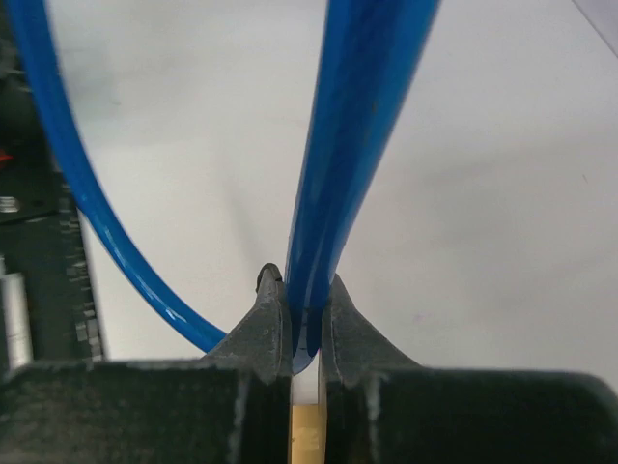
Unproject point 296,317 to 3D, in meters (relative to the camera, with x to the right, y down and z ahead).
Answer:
(-0.003, 0.020, 0.099)

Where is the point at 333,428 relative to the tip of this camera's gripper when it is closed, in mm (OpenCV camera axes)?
(3, 9, -95)

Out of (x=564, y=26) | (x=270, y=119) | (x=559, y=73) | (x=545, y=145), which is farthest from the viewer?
(x=564, y=26)

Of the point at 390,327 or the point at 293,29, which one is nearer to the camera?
the point at 390,327

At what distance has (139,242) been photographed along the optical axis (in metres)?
0.368

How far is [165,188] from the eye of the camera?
39.1 centimetres

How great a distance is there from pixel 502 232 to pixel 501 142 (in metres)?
0.118

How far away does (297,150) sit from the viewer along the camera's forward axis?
43.0cm

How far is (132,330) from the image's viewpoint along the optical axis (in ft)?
1.103

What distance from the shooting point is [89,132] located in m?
0.404

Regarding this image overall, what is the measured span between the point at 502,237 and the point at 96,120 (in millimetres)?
424

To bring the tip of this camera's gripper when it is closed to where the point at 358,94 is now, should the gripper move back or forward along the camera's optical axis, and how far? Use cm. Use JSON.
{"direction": "back", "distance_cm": 8.1}

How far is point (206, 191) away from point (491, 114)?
34.6 centimetres

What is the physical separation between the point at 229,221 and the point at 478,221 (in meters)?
0.252

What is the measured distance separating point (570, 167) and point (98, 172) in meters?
0.507

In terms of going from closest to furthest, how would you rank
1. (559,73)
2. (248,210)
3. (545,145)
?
(248,210)
(545,145)
(559,73)

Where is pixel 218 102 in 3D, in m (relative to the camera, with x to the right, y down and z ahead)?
(-0.095, -0.136, 0.440)

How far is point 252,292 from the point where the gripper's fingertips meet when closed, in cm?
22.2

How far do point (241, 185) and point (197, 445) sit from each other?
0.383 metres

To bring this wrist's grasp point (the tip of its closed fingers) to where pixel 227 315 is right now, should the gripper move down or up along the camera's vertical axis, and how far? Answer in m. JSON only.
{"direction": "down", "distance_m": 0.053}

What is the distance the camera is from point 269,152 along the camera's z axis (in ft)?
1.393

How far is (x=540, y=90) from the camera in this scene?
0.523 metres

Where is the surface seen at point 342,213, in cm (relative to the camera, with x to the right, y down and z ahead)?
(0.7, -0.4, 8.8)

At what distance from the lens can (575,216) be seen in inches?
17.65

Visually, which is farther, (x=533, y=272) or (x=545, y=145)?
(x=545, y=145)

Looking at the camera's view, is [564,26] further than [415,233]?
Yes

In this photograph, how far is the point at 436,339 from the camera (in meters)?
0.369
